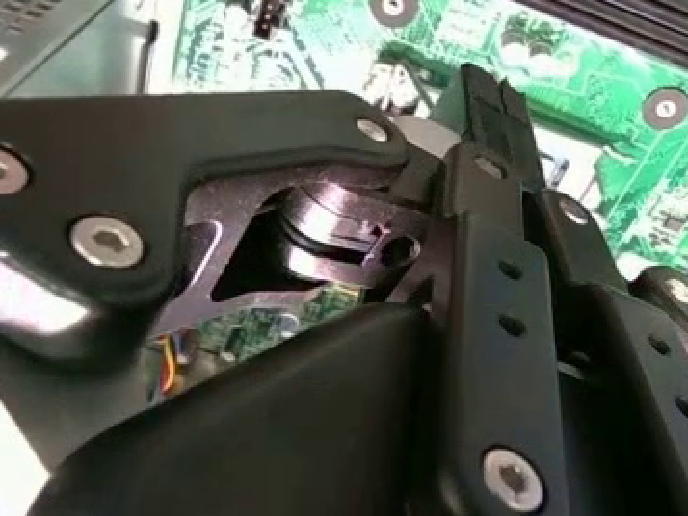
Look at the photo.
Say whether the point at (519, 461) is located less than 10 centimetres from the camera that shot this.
yes
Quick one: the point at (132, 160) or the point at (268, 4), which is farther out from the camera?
the point at (268, 4)
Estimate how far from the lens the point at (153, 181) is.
8.8 centimetres
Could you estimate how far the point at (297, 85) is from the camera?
20.4 centimetres
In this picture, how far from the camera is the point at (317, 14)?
19.2 centimetres
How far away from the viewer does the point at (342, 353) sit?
8.4 centimetres
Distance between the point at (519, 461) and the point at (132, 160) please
5.4 centimetres
